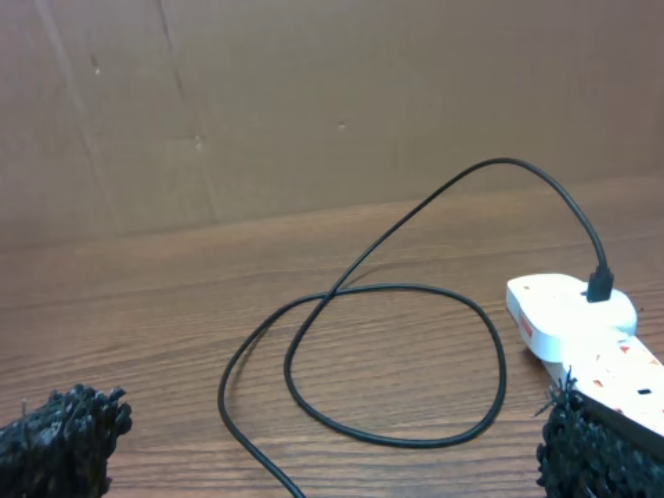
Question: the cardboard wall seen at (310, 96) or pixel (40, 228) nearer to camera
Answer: The cardboard wall seen at (310, 96)

